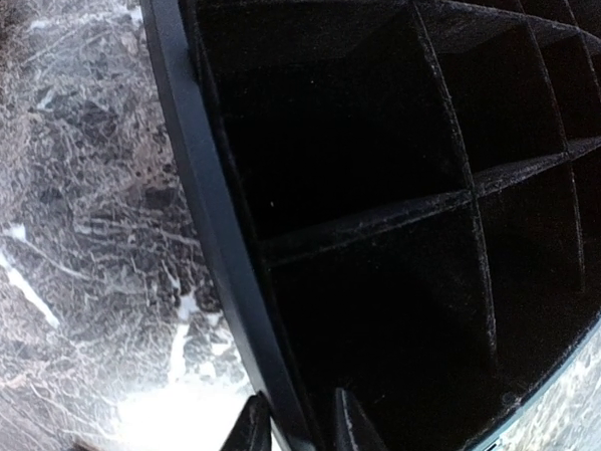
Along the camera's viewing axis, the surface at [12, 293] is 106 mm out.
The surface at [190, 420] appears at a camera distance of 131 mm.
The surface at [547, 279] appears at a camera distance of 147 mm.
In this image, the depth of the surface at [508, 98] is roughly 146 mm.
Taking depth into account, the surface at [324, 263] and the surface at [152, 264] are 69 mm apart.
